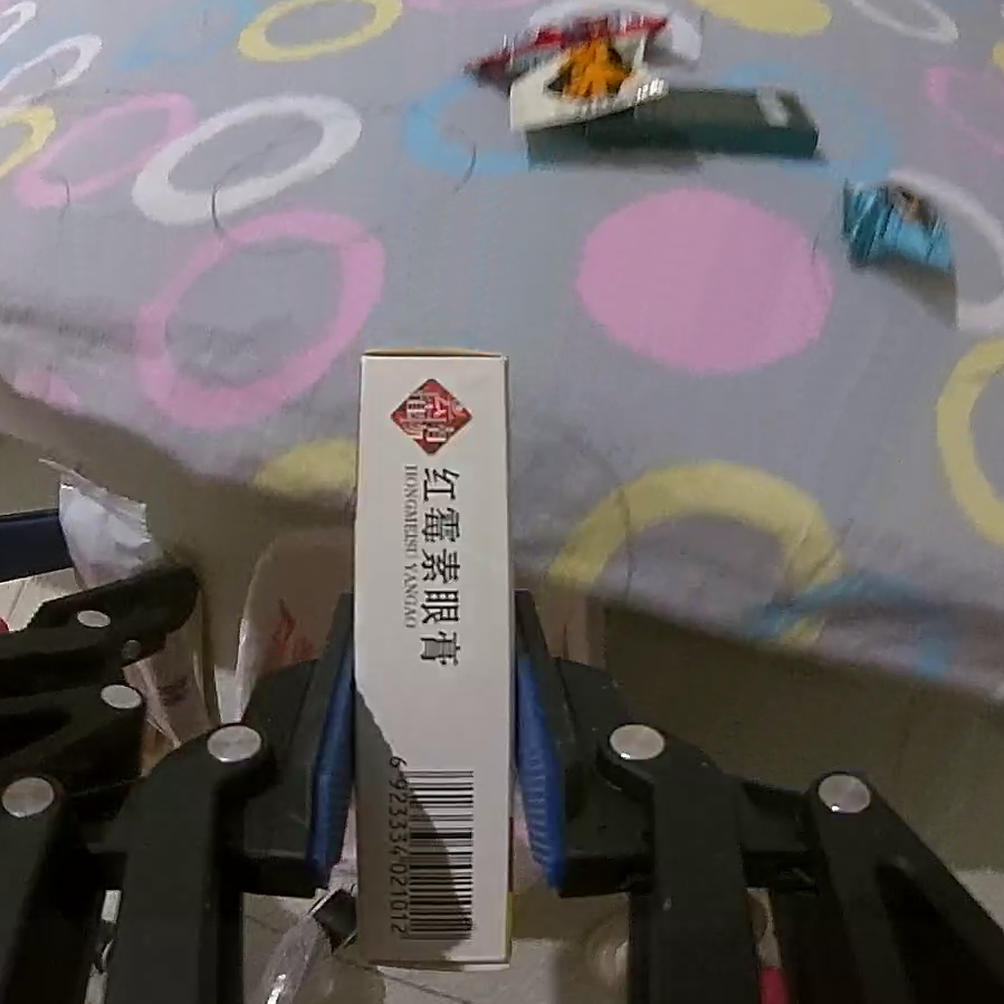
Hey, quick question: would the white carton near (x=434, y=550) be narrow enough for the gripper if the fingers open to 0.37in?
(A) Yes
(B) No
B
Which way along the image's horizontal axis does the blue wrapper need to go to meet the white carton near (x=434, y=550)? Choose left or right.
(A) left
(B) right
A
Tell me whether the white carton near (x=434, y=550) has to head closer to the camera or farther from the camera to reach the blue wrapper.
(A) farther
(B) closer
A
